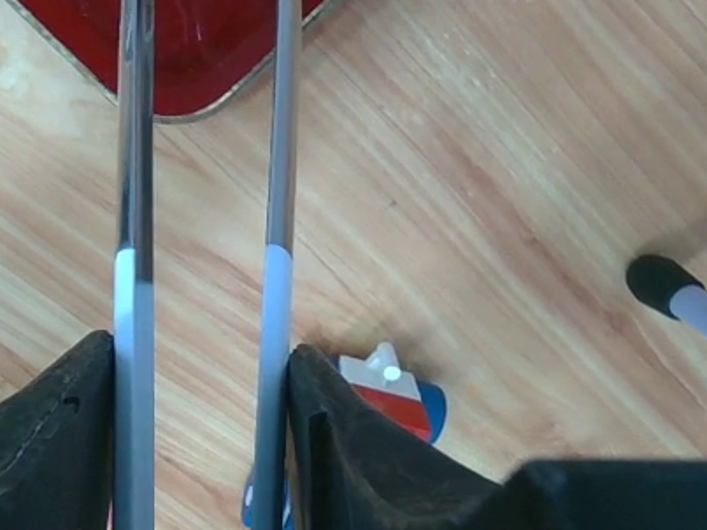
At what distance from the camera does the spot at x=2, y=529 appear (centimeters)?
7.0 cm.

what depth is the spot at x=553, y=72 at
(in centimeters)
28.2 cm.

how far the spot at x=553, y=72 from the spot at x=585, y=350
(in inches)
4.8 in.

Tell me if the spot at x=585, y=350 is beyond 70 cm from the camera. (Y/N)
N.

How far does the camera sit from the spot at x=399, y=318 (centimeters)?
31.9 cm.

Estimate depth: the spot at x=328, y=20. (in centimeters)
26.2 cm.

